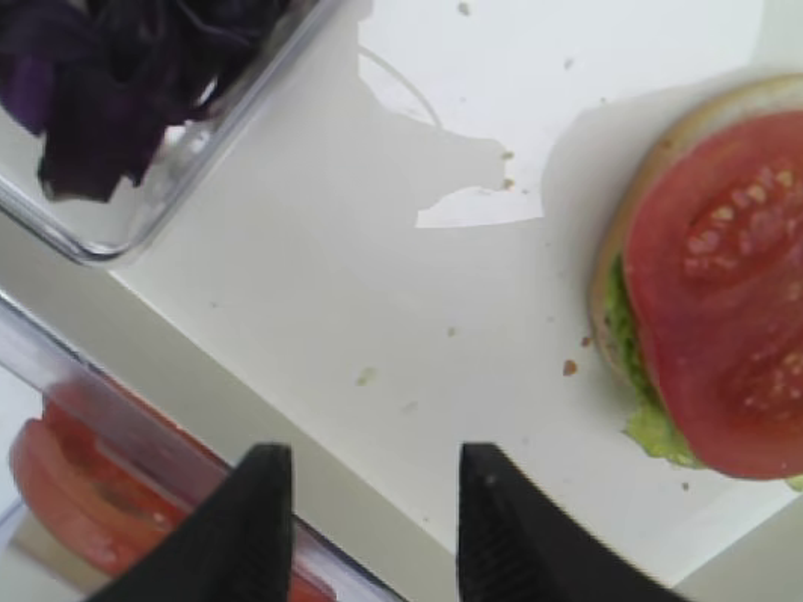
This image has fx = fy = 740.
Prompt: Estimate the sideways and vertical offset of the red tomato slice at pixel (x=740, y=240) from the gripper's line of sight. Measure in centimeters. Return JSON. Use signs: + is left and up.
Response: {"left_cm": -7.8, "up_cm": 2.9}

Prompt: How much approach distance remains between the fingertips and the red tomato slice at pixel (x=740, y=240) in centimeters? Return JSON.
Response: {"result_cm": 5.1}

